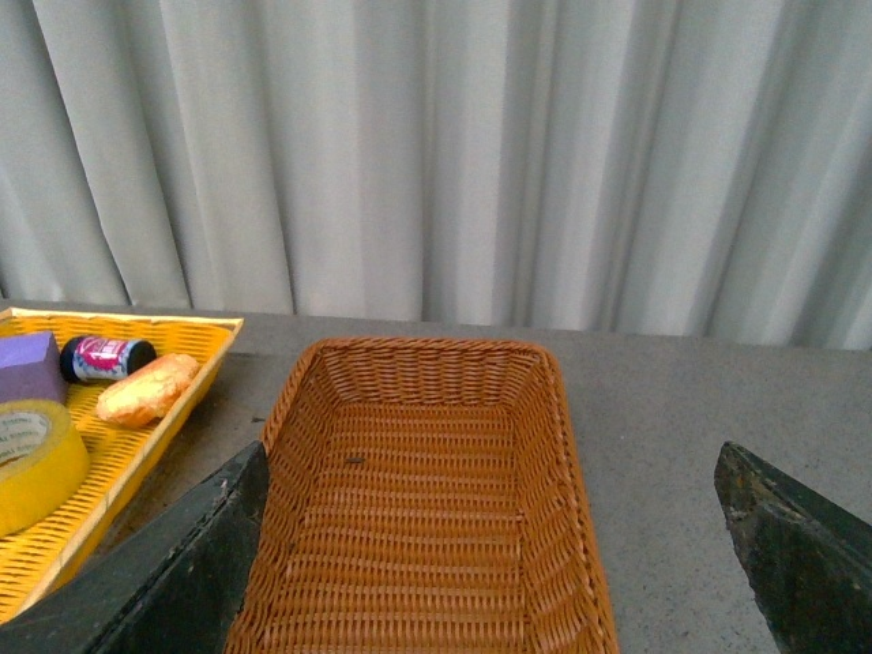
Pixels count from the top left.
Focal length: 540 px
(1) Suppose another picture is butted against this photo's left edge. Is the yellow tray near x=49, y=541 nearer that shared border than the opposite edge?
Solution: yes
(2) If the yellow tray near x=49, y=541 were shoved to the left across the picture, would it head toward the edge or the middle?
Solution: the edge
